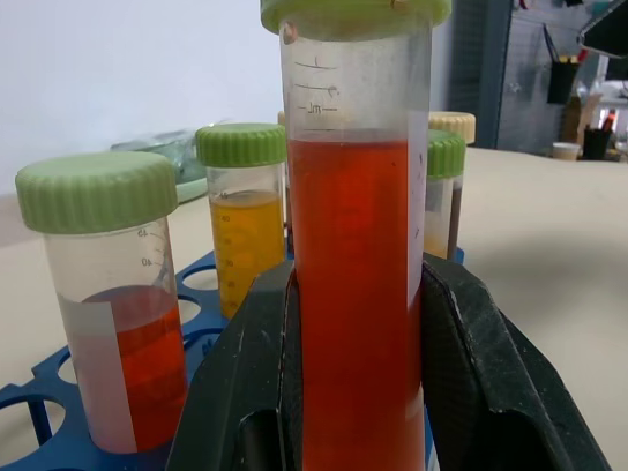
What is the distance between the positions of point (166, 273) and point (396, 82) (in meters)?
0.08

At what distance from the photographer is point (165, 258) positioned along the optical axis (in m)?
0.12

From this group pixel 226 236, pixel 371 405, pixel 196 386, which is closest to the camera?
pixel 196 386

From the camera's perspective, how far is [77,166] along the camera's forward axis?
0.10m

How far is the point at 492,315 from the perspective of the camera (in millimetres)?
69

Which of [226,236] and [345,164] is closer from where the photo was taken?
[345,164]

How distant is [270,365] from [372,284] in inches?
0.96

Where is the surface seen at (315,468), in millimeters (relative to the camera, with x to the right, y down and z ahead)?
(0, 47, 92)

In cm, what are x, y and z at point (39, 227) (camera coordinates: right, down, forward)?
(-6.0, -0.2, 9.9)

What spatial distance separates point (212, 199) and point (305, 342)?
9.8 cm

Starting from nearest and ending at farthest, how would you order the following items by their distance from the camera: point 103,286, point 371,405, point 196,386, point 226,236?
point 196,386, point 371,405, point 103,286, point 226,236

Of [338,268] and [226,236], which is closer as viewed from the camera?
[338,268]

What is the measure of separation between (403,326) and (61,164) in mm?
85

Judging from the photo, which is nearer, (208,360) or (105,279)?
(208,360)

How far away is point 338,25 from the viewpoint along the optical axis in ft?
0.23

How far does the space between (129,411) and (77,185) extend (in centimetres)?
5.8

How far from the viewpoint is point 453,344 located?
2.65 inches

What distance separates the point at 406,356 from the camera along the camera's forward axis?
8.3 centimetres

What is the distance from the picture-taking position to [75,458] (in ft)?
0.38

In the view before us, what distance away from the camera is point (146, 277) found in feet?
0.36

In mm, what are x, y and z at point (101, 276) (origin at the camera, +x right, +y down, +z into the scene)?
(-49, 10, 105)

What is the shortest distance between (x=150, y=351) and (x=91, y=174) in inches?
1.78

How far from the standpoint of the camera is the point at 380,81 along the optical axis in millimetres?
72
